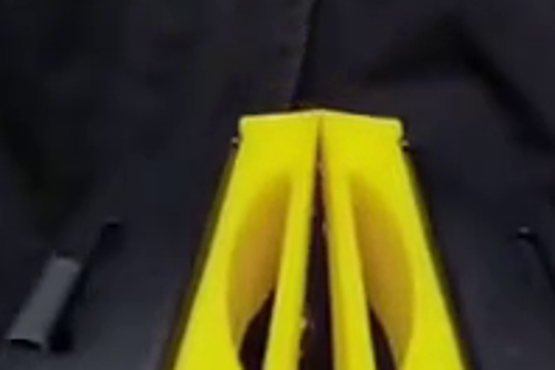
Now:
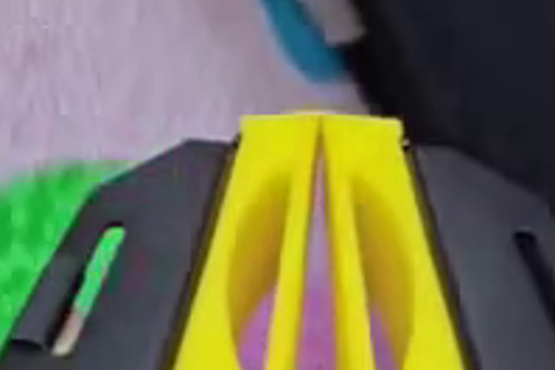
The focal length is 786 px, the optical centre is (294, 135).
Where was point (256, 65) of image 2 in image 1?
out of view
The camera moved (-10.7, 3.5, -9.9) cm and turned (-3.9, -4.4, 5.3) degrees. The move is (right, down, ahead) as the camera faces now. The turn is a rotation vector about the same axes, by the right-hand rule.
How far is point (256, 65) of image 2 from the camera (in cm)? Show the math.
Match in image 1: out of view, so can't triangulate
Depth ~ 30.3 cm
